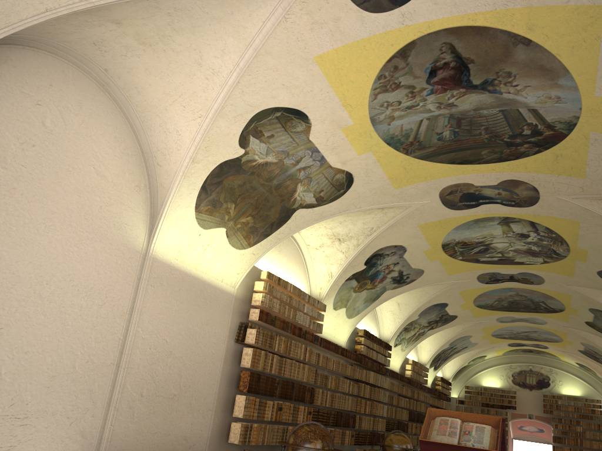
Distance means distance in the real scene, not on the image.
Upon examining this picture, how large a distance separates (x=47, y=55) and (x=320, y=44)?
4.29 metres

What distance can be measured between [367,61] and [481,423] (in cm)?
644

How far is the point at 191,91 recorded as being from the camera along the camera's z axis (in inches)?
356

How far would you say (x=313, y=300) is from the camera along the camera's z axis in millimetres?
15394

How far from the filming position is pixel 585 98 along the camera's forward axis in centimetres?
882

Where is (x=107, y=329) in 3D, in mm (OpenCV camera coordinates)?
(-3395, 1646, 9135)

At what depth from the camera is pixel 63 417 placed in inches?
327

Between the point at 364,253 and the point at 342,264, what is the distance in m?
0.75

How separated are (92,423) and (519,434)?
36225mm

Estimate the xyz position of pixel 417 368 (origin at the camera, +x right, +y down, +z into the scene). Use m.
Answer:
(6.05, 6.92, 27.17)

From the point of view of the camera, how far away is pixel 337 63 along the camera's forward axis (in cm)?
890

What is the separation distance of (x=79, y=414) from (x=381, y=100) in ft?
25.2

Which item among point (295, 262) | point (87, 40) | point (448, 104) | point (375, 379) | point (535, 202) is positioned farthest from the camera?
point (375, 379)

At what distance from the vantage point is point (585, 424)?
33.2 metres

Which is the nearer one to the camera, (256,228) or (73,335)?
(73,335)

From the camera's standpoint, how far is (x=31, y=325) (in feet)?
25.6

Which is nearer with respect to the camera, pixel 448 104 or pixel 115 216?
pixel 115 216

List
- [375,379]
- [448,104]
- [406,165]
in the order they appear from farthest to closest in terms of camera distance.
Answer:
[375,379] → [406,165] → [448,104]

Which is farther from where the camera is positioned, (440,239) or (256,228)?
(440,239)

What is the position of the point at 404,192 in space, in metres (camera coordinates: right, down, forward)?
(2.65, -1.11, 13.41)

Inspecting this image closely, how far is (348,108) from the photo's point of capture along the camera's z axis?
32.9ft

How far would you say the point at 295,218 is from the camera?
12.9 meters

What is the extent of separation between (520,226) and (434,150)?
16.9 ft
